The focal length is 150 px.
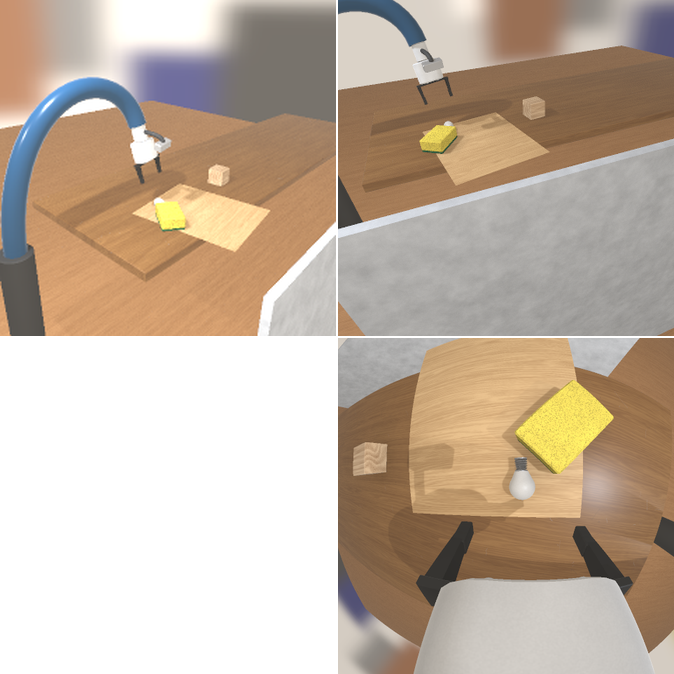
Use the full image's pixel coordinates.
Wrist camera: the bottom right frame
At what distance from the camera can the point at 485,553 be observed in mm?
243

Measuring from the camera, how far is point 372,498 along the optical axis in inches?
10.70

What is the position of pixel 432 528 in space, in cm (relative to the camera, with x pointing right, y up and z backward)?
(-13.3, -4.0, -25.2)

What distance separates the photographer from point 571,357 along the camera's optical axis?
14.9 centimetres

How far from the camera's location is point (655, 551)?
101.7cm

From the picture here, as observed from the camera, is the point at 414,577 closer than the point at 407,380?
No

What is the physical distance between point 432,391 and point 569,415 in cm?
23.7

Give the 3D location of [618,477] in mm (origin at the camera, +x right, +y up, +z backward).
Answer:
(167, 44, -182)

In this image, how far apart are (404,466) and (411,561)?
20.3 centimetres

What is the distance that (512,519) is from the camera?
0.223 m

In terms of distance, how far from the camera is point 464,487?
0.224 m

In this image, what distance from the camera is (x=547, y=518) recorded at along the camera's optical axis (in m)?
0.214

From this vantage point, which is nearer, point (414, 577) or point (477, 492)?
point (477, 492)

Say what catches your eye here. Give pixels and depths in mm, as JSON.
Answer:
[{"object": "sponge", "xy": [563, 426], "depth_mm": 148}, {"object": "block", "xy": [369, 458], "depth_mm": 199}, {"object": "bulb", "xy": [521, 481], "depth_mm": 178}]

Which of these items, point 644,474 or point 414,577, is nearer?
point 644,474

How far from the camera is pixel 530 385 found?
17.6 centimetres

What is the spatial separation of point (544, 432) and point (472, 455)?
0.355 ft

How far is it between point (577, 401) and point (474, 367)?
0.595 feet
